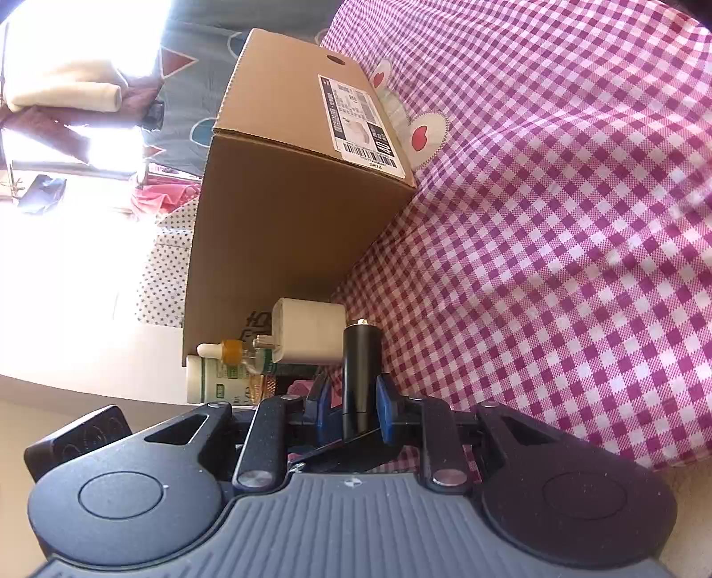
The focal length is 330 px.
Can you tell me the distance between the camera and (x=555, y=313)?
95mm

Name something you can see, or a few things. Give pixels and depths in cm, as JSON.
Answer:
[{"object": "tube", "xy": [359, 369], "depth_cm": 15.0}]

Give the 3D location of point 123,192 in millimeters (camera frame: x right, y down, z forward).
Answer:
(-1529, -739, 1736)

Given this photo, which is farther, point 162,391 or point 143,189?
point 143,189

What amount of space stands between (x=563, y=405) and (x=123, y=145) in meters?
2.298

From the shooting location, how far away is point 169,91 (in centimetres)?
115.2

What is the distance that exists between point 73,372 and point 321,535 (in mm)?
1154

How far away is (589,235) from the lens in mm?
84

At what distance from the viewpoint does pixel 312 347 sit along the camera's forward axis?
0.208 metres

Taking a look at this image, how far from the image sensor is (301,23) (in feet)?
3.290

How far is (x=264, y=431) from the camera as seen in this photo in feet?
0.249

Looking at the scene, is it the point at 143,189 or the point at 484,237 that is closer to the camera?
the point at 484,237

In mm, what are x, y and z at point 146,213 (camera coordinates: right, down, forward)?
(-1231, -537, 1654)

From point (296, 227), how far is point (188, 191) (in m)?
1.890

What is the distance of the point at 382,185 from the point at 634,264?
4.85 inches

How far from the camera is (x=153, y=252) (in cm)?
116.6

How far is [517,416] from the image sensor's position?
80 mm
